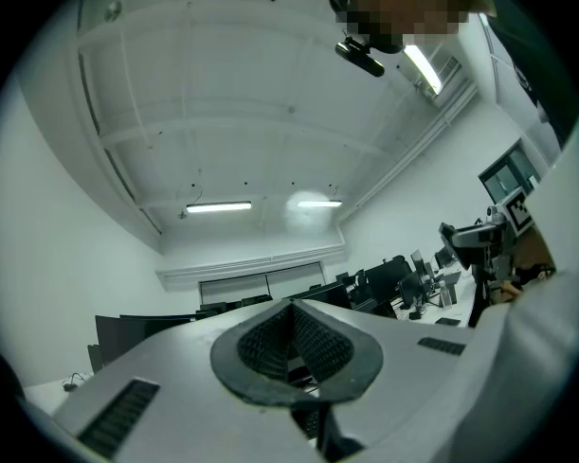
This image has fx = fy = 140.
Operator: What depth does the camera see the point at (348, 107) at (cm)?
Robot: It's 189.5 cm away.
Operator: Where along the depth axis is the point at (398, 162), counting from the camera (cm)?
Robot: Roughly 258.1 cm.
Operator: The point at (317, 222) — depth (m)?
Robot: It's 4.893 m away.
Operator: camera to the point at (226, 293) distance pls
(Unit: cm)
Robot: Roughly 370.4 cm from the viewpoint.
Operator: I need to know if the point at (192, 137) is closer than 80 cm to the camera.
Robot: No.
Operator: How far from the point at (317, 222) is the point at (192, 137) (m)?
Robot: 4.176 m or so.
